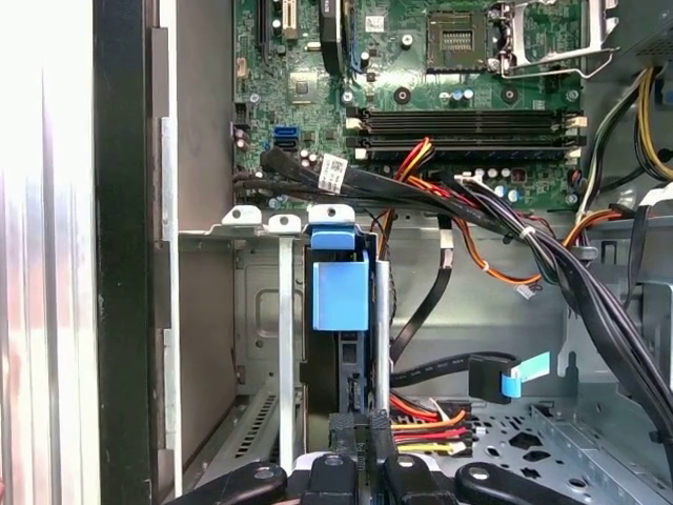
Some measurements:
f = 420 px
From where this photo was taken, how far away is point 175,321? 152 mm
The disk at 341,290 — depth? 158 mm
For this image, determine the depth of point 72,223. 323 mm
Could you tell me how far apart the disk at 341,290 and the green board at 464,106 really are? 199 mm
